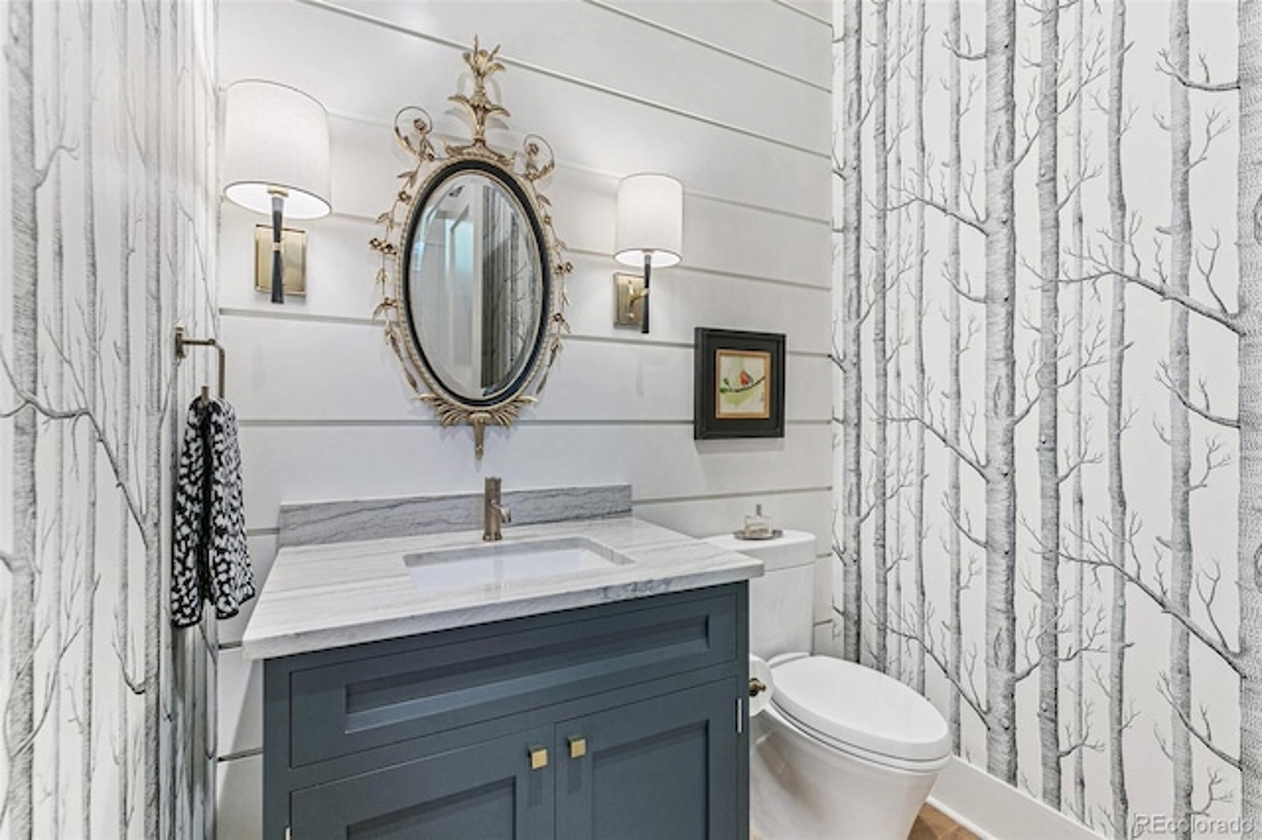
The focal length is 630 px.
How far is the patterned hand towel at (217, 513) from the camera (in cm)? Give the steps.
Edge pixels: (199, 396), (197, 623)
Physical size ~ 34.6 cm
Size in the image = sqrt((199 - 197)**2 + (623 - 396)**2) = 227 px
Depth = focal length * physical size / size in the image = 630 * 34.6 / 227 = 96.0 cm
